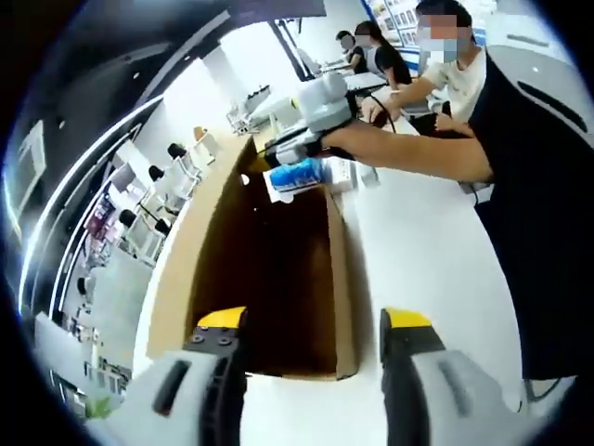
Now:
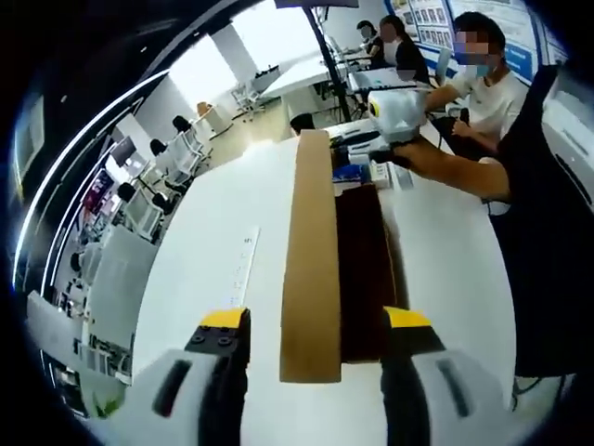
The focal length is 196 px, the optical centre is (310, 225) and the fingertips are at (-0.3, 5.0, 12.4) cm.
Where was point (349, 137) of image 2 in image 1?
[282, 137]
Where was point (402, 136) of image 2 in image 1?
[326, 122]
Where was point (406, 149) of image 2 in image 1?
[336, 135]
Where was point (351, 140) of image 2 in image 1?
[283, 140]
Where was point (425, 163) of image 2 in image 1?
[362, 147]
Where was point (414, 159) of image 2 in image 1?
[347, 145]
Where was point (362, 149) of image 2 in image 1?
[289, 145]
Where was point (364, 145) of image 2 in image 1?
[292, 141]
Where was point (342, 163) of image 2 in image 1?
[274, 165]
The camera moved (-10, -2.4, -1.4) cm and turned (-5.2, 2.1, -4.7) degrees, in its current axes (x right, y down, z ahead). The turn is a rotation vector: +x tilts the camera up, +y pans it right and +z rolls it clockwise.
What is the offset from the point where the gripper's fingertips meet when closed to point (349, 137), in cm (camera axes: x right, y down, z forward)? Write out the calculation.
Same point in image 1: (282, 137)
Lens distortion: small
Corrected for the turn = (282, 137) rotated by (5.2, -2.1, 4.7) degrees = (282, 112)
Parallax in x = 282 - 349 = -67 px
Pixels from centre = 282 - 310 = -28 px
Depth = (focal length * move right - pixels from centre * move ahead) / parallax = (196 * (-10) - (-28) * (-1.4)) / (-67) = (-1960 - 39.2) / (-67) = -1999.2 / (-67) = 29.8 cm
Right of the camera ~ 6.5 cm
Down from the camera ~ -14.5 cm
From the fingertips = (right, down, depth) - fingertips = (6.5, -14.5, 29.8) - (-0.3, 5.0, 12.4) = (6.8, -19.5, 17.4) cm
Between the fingers? no
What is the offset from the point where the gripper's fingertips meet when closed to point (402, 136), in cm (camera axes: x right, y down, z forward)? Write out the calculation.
Same point in image 1: (326, 122)
Lens distortion: too large to triangulate
Estimated depth ~ 23.9 cm
Right of the camera ~ 13.2 cm
Down from the camera ~ -12.8 cm
From the fingertips = (right, down, depth) - fingertips = (13.2, -12.8, 23.9) - (-0.3, 5.0, 12.4) = (13.5, -17.8, 11.5) cm
Between the fingers? no
